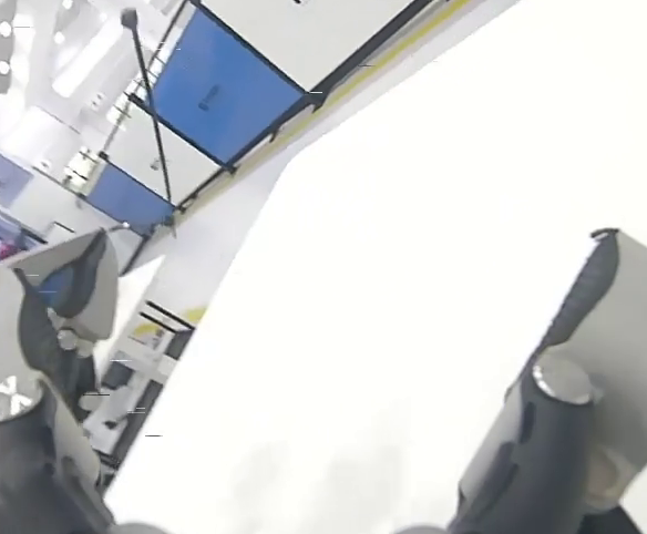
The spot at (x=516, y=197) or the spot at (x=248, y=21): which one is farther away from the camera?
The spot at (x=248, y=21).

I'm trying to figure out if the spot at (x=246, y=43) or the spot at (x=184, y=204) is closer to the camera. Which?
The spot at (x=246, y=43).

Note to self: check how much farther the spot at (x=240, y=153) is from the camera than the spot at (x=252, y=16). Measure in centimeters.
97 centimetres.

what is distance of the spot at (x=178, y=311) to the camera
Measure in centimeters.
326 centimetres.

